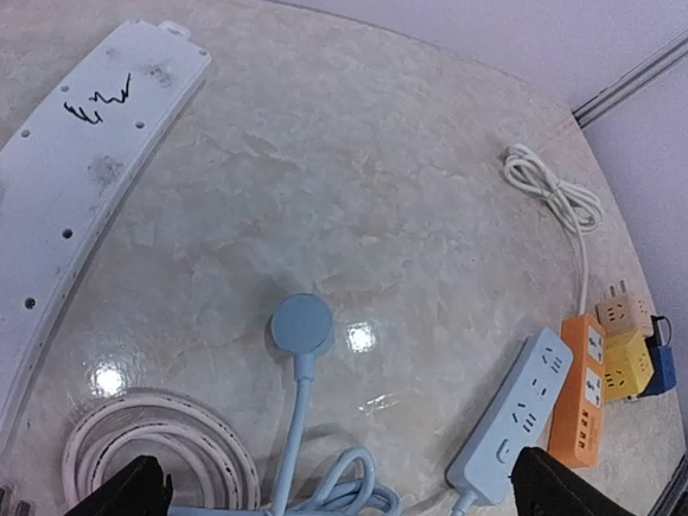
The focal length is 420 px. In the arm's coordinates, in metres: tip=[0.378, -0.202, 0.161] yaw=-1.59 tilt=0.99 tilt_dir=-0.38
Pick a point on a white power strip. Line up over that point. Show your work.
White power strip: pixel (513, 422)
Going straight down, the gripper lands at: (217, 466)
Error right in the picture ≈ 0.215 m
Error up in the picture ≈ 0.023 m
Picture right, in the arm's axes = (cos(yaw), sin(yaw)) = (cos(-1.59), sin(-1.59)) = (-0.019, -1.000)
Picture up, in the arm's axes = (-sin(yaw), cos(yaw)) = (1.000, -0.019)
Move = error right × picture right + error up × picture up = 0.215 × (-0.019, -1.000) + 0.023 × (1.000, -0.019) = (0.019, -0.215) m
New position = tip + move = (0.378, -0.202) + (0.019, -0.215) = (0.397, -0.417) m
Length of the move = √(0.019² + (-0.215)²) = 0.216 m
Lined up already (within 0.02 m)? 0.216 ≥ 0.02, so no
